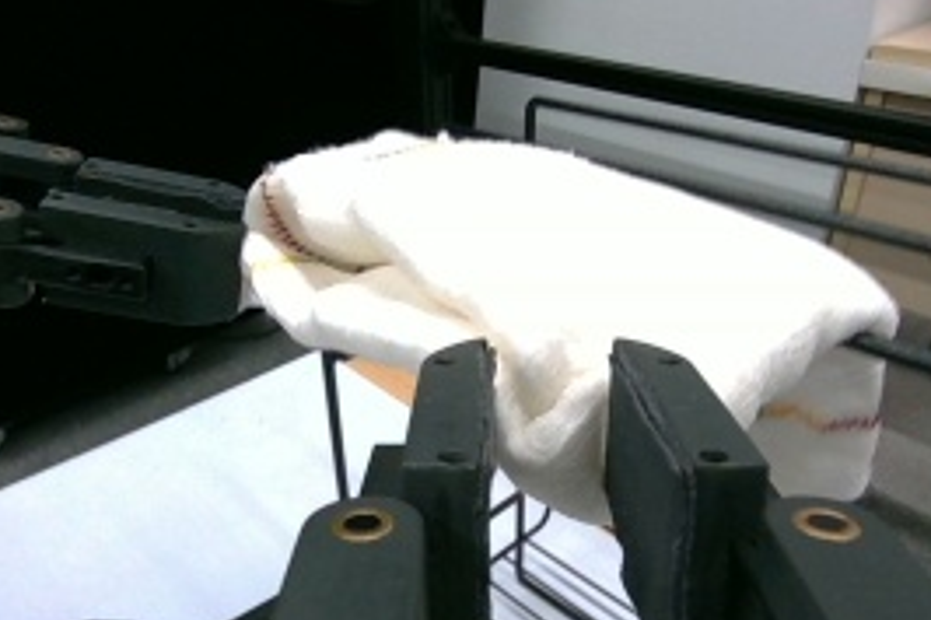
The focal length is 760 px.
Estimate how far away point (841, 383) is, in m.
0.135
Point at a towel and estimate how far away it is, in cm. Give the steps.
Location: (442, 239)
Edge pixels: (249, 227), (876, 437)
Apparent span = sqrt((876 - 249)**2 + (437 - 227)**2) = 661 px
True span ~ 14.2 cm
Distance = focal length * true span / apparent span = 760 * 14.2 / 661 = 16.3 cm
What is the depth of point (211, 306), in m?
0.171
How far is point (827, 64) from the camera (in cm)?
121.8
